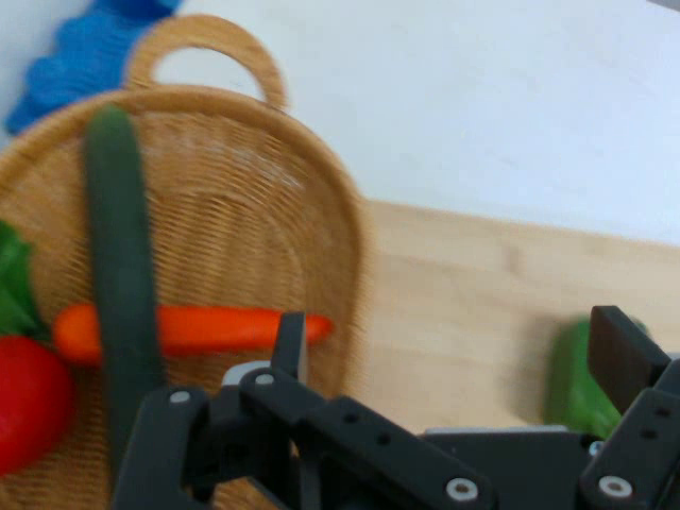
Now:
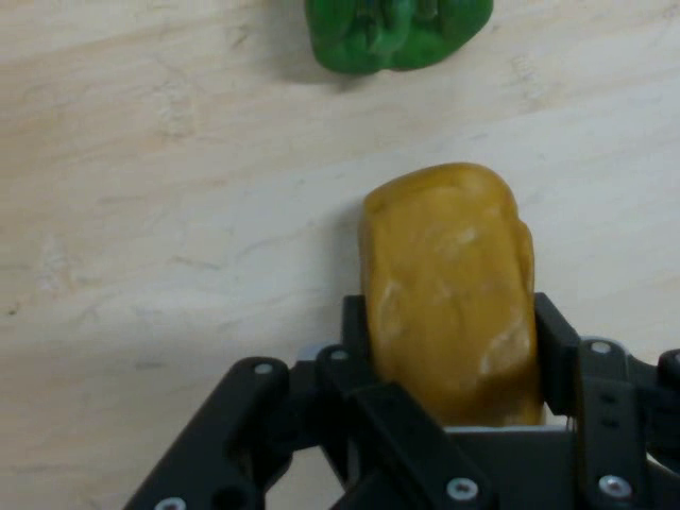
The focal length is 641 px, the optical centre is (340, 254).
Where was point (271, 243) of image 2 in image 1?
out of view
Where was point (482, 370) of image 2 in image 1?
out of view
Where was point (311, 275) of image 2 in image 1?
out of view
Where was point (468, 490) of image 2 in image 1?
on the gripper
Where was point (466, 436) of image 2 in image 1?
on the gripper
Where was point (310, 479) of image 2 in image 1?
out of view
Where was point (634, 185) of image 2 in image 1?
out of view
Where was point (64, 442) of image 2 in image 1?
out of view
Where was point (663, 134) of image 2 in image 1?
out of view
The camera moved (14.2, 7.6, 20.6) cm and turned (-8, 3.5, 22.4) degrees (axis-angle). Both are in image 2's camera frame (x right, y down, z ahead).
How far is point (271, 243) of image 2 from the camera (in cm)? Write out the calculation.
Same point in image 1: out of view, so can't triangulate
Estimated depth ≈ 22.3 cm
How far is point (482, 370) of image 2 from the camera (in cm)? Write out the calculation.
Same point in image 1: out of view, so can't triangulate
Estimated depth ≈ 16.1 cm
